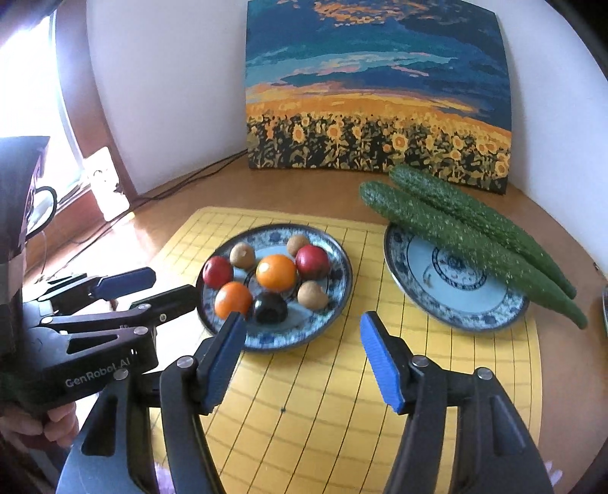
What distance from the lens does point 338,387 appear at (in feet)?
0.488

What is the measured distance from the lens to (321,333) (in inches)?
6.49

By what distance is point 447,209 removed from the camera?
0.702 ft

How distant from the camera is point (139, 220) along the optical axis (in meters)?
0.360

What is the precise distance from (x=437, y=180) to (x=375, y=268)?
0.124 metres

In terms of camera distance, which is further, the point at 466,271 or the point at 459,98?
the point at 459,98

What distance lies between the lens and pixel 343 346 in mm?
172

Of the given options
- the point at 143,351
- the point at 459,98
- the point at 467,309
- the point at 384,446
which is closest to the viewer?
the point at 143,351

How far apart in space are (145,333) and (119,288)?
3.70 inches

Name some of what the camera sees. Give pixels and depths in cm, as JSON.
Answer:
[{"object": "sunflower painting", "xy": [377, 94], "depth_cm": 29.9}, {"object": "blue-patterned plate", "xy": [335, 289], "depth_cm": 20.0}, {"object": "dark fruit", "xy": [270, 307], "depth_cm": 17.4}]

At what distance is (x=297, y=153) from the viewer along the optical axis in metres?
0.384

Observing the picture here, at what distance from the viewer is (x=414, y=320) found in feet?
0.581

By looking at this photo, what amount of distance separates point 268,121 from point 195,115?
179 mm

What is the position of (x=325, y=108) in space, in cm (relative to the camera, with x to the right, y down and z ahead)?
(3.5, -24.3, 33.5)

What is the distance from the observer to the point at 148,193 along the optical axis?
44.1 cm

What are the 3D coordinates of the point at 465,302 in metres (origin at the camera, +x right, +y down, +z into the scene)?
(0.147, 0.043, 0.174)

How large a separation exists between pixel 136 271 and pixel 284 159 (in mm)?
320
